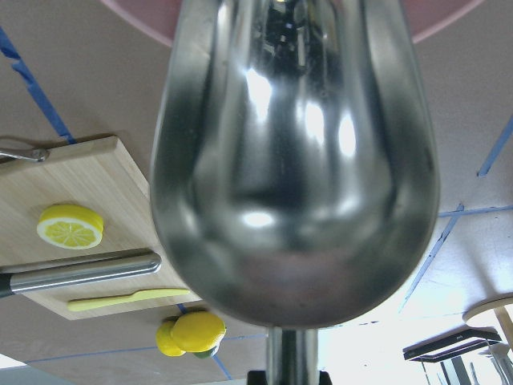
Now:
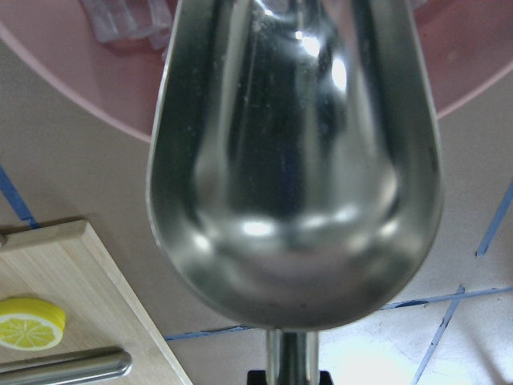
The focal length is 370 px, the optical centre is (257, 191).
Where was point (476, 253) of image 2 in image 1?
[478, 174]
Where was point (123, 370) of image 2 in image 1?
[154, 267]
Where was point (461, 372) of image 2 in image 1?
[455, 282]
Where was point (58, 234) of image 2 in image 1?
[93, 149]
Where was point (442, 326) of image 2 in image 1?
[441, 240]
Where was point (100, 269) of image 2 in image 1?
[131, 180]
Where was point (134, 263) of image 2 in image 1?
hidden
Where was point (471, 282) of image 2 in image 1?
[471, 201]
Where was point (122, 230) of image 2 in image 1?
[148, 146]
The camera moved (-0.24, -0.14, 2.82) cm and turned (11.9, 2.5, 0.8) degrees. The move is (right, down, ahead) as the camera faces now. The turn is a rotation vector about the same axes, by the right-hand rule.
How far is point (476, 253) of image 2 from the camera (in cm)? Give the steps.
In image 1: (478, 174)
Lens distortion: small
With the camera's turn undone = (478, 174) rotated by (-11.9, -2.5, -0.8) degrees = (459, 248)
Shift in x = 459 - 476 = -17 px
Pixels from centre = 459 - 257 = 202 px
Depth = (focal length * move right - pixels from centre * move ahead) / shift = (370 * (-0.24) - 202 * 2.82) / (-17) = (-88.8 - 569.64) / (-17) = -658.44 / (-17) = 38.7 cm
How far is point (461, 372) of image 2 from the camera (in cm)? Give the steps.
In image 1: (455, 282)
Lens distortion: small
With the camera's turn undone = (455, 282) rotated by (-11.9, -2.5, -0.8) degrees = (450, 363)
Shift in x = 450 - 461 = -11 px
Pixels from centre = 450 - 257 = 193 px
Depth = (focal length * move right - pixels from centre * move ahead) / shift = (370 * (-0.24) - 193 * 2.82) / (-11) = (-88.8 - 544.26) / (-11) = -633.06 / (-11) = 57.6 cm
